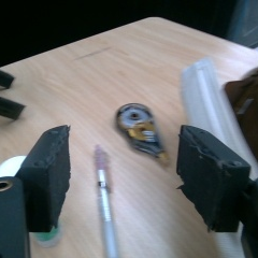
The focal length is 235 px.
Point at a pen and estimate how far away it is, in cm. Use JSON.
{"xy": [105, 202], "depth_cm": 22.9}
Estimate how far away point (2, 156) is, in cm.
28.2
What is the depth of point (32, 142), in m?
0.296
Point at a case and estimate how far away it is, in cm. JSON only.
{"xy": [208, 101], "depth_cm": 16.9}
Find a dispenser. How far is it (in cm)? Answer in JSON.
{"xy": [141, 130], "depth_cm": 28.3}
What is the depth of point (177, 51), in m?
0.456
